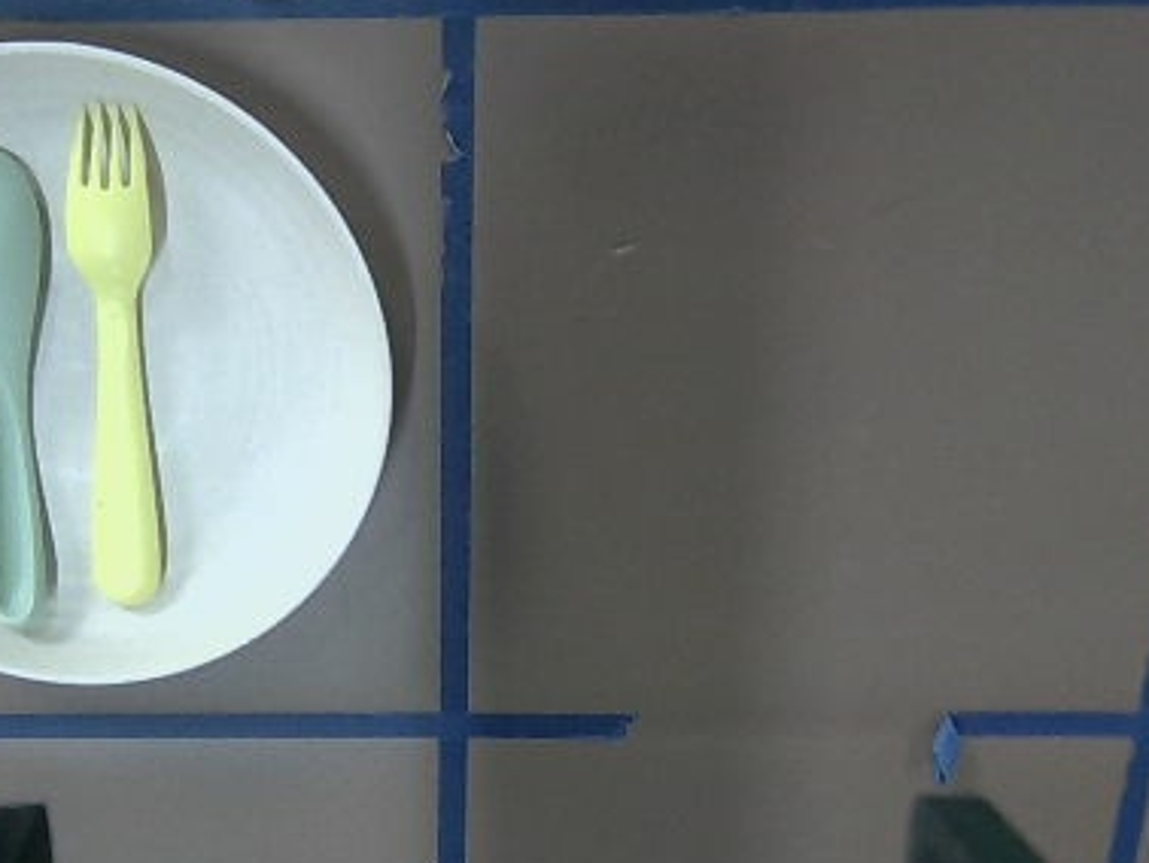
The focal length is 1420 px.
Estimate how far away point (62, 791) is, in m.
0.51
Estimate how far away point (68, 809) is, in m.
0.51
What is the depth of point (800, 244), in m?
0.43
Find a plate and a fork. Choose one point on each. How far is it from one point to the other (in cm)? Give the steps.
Plate: pixel (265, 317), depth ≈ 44.4 cm
Fork: pixel (110, 211), depth ≈ 41.9 cm
Difference in the image plane ≈ 5.2 cm
Depth difference = 44.4 - 41.9 = 2.5 cm
Straight-line distance = √(difference in the image plane² + depth difference²) = √(5.2² + 2.5²) = 5.8 cm
